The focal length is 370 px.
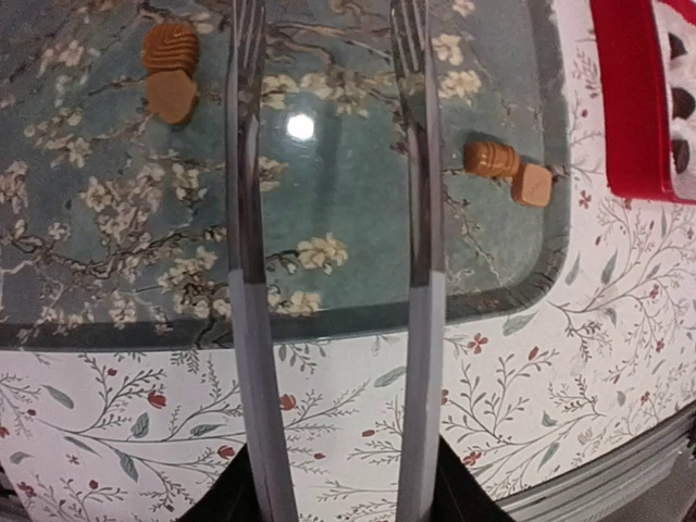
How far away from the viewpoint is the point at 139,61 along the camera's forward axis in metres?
0.155

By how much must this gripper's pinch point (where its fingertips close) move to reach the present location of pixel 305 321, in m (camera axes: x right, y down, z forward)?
(-0.021, -0.017, 0.099)

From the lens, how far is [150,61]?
0.467ft

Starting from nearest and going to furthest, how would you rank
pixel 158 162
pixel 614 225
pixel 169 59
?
pixel 169 59 < pixel 158 162 < pixel 614 225

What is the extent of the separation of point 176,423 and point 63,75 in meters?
0.217

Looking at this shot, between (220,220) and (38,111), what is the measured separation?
129 mm

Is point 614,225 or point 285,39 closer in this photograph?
point 285,39

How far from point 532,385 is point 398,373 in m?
0.117

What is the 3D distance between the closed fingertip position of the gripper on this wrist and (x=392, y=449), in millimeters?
165

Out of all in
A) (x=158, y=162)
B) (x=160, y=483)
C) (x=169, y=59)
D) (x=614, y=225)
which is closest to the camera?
(x=169, y=59)

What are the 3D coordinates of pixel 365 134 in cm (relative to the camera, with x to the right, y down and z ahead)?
(1.1, -6.4, 18.7)

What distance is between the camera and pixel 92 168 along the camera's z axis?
16.1cm

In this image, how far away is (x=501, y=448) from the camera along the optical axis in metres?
0.255

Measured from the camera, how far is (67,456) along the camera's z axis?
18.8 cm

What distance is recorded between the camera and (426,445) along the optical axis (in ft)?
0.213

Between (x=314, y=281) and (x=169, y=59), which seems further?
(x=314, y=281)

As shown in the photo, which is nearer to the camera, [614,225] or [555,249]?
[555,249]

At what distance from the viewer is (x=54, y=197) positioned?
158mm

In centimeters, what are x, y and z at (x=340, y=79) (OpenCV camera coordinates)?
(-0.2, -9.2, 17.9)

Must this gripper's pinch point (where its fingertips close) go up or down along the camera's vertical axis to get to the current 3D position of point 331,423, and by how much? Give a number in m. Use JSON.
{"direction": "down", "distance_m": 0.055}

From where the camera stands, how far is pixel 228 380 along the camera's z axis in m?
0.202

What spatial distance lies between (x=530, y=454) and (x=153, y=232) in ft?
1.089

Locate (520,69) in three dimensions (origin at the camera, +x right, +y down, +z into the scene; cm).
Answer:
(11.2, -11.9, 19.8)

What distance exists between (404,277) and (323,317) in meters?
0.050

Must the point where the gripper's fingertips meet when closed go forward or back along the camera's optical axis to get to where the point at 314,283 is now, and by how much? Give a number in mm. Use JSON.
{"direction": "forward", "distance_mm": 103}

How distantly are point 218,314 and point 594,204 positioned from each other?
0.268 m

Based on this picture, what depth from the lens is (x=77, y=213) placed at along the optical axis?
163 millimetres
